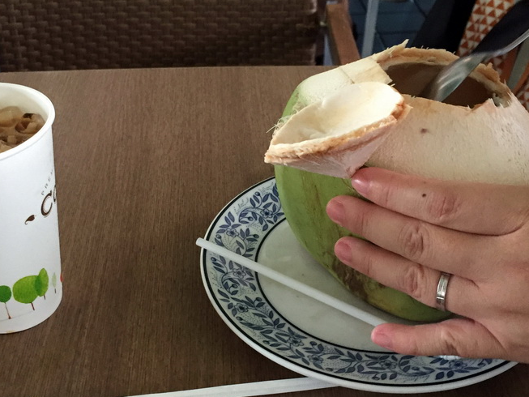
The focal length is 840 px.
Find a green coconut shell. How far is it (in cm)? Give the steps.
Pixel: (326, 235)
Endpoints: (284, 108), (407, 319)
Apparent span = √((407 − 284)² + (319 − 108)²) = 244 px
Real span ≈ 13.3 cm
Depth = focal length × real span / apparent span = 840 × 13.3 / 244 = 45.8 cm
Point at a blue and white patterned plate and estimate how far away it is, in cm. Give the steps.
Pixel: (307, 317)
Endpoints: (207, 237), (458, 386)
Apparent span = √((458 − 207)² + (386 − 237)²) = 292 px
Real span ≈ 15.6 cm
Depth = focal length × real span / apparent span = 840 × 15.6 / 292 = 44.9 cm
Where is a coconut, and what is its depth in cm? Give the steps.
Pixel: (397, 143)
Endpoints: (277, 184), (521, 106)
Apparent span = √((521 − 277)² + (184 − 106)²) = 256 px
Real span ≈ 12.5 cm
Depth = focal length × real span / apparent span = 840 × 12.5 / 256 = 41.0 cm
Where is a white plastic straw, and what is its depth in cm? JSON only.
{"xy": [222, 392], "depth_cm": 41.9}
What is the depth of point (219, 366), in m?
0.436
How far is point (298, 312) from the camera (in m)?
0.458
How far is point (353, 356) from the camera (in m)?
0.429
